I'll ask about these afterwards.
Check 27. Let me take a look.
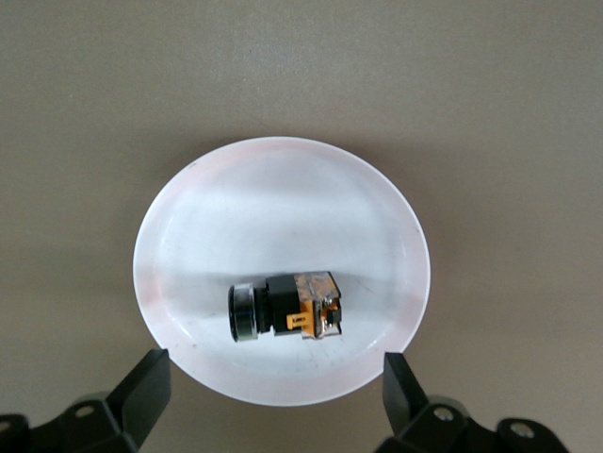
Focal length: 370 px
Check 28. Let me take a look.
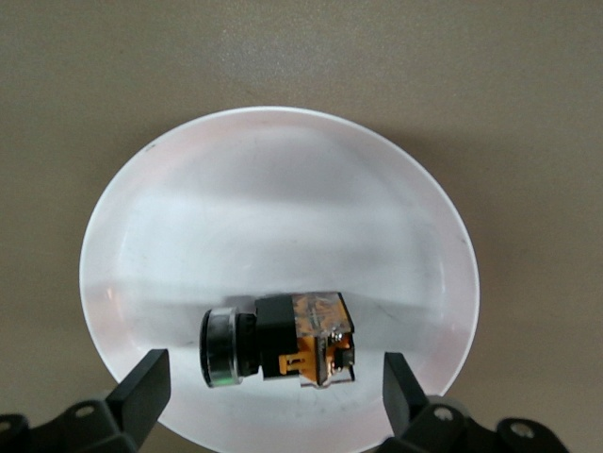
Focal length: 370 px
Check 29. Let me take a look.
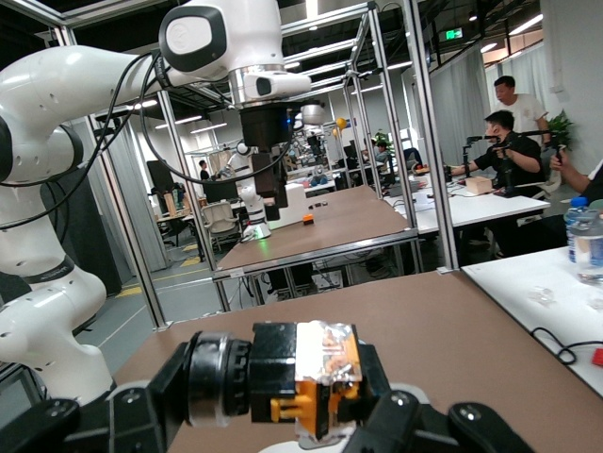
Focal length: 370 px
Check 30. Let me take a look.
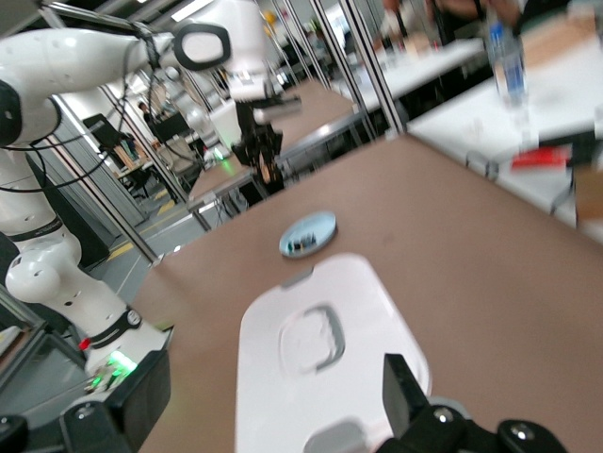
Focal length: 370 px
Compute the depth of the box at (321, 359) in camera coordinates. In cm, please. It's about 47.0 centimeters away.
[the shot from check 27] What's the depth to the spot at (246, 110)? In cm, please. About 21.6 centimeters from the camera.
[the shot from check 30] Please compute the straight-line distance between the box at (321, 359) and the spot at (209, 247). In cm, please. Close to 103.1 centimeters.
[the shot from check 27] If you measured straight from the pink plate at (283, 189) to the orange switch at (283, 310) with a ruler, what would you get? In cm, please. Just about 7.3 centimeters.
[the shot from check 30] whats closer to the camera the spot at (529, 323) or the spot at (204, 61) Going with the spot at (529, 323).
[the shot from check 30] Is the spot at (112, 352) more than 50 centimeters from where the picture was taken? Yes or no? Yes
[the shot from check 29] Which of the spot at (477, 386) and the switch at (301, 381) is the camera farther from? Probably the spot at (477, 386).
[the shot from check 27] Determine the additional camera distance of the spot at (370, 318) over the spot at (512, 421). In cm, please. The gap is 15.3 centimeters.
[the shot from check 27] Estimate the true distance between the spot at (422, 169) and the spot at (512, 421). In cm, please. Approximately 15.5 centimeters.
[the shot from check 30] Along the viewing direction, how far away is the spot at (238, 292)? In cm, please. Around 102.5 centimeters.
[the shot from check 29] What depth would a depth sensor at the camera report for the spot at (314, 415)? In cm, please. 12.3 centimeters from the camera.
